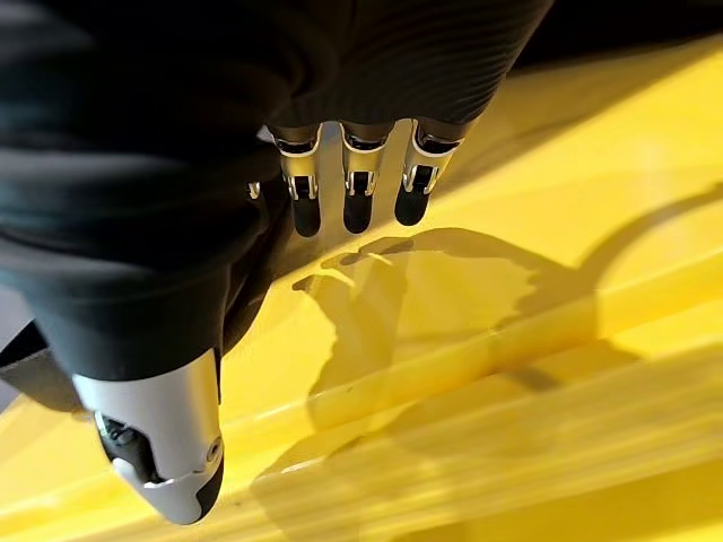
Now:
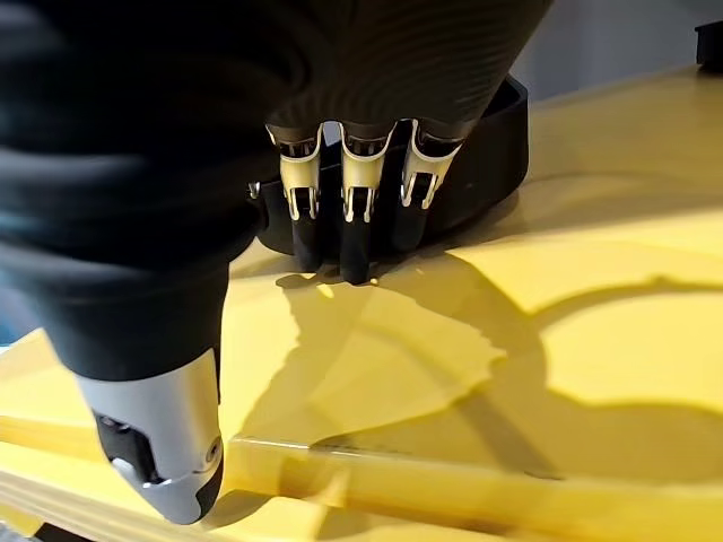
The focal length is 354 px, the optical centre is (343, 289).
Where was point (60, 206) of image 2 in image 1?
on the gripper
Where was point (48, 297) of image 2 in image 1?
on the gripper
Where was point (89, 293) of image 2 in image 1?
on the gripper
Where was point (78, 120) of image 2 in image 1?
on the gripper
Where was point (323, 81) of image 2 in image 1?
on the gripper
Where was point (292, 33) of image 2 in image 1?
on the gripper
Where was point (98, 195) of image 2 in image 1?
on the gripper
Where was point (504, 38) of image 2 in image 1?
on the gripper
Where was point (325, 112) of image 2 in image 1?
on the gripper
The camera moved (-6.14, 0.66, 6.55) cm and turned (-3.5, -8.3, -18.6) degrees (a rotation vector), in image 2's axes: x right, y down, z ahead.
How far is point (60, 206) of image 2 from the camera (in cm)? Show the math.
Match in image 1: it moves with the camera, so can't triangulate
Depth by eye ≈ 4.6 cm
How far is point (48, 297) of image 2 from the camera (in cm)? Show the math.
Match in image 1: it moves with the camera, so can't triangulate
Depth by eye ≈ 5.2 cm
